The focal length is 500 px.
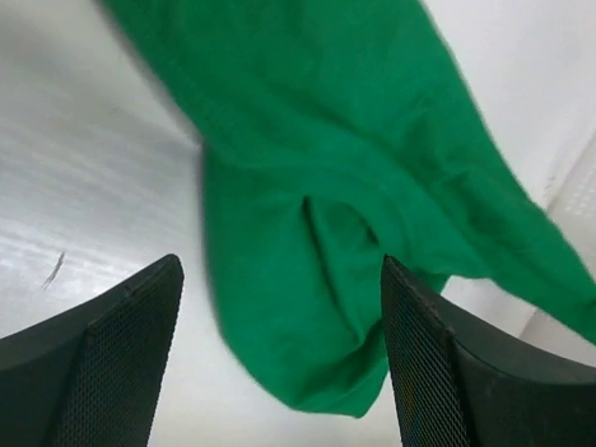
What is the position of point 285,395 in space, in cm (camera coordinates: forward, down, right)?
(34.6, 11.8, -0.8)

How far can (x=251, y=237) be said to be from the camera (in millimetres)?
254

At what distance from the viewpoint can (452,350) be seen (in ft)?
0.268

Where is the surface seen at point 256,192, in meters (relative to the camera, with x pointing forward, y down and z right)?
(0.240, -0.015, -0.020)

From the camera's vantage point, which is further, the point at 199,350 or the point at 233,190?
the point at 199,350

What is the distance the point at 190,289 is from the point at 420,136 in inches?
6.20

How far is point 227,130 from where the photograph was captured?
210 millimetres

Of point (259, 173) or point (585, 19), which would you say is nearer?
point (259, 173)

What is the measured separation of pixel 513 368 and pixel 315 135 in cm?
17.1

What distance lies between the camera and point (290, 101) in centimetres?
21.9

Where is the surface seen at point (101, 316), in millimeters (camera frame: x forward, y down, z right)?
(97, 18, -38)

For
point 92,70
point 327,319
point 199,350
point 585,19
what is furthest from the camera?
point 585,19

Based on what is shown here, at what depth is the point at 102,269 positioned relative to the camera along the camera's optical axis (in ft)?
0.712

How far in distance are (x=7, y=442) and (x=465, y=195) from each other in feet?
1.050

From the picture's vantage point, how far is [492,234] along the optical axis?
0.368m

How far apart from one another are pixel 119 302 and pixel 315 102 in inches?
5.81

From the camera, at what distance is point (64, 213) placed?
19.4 centimetres

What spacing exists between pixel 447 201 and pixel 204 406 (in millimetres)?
205

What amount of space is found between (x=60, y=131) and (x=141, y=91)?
0.034 meters

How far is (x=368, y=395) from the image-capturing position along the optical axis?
426mm

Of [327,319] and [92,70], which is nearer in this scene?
[92,70]

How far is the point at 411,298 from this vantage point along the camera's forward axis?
0.110m

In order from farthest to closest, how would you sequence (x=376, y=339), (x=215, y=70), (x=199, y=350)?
(x=376, y=339) → (x=199, y=350) → (x=215, y=70)
